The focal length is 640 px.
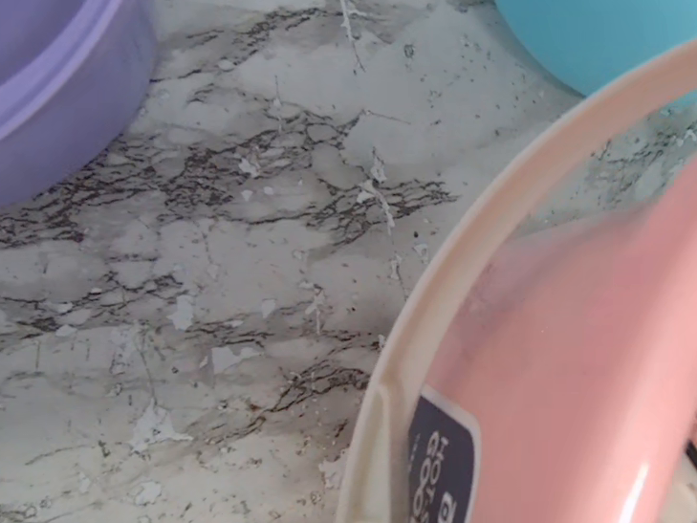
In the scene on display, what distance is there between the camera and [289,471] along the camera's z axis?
26.8 centimetres

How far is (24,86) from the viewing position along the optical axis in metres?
0.19

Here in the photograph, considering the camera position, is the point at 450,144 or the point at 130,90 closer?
the point at 130,90

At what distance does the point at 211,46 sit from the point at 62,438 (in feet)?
0.53

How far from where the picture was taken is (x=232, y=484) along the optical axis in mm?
265

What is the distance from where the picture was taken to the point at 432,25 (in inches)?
13.18

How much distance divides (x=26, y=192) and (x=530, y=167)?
210 millimetres

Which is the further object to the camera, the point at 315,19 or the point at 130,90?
the point at 315,19

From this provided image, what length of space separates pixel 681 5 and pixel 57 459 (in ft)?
0.93

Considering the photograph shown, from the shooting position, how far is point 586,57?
0.29 meters

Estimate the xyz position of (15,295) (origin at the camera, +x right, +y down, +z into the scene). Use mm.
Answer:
(-114, 13, 279)

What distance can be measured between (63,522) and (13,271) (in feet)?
0.29

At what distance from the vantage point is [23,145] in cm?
23.4

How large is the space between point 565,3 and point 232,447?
223 millimetres

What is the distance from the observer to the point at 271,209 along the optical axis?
0.30 metres

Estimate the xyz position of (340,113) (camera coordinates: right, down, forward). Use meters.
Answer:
(0.001, -0.064, 0.315)

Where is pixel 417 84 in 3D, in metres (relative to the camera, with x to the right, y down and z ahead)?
(0.037, -0.081, 0.324)

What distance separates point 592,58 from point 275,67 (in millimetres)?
147

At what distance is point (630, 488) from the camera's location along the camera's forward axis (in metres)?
0.06

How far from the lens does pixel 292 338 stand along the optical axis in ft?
0.93
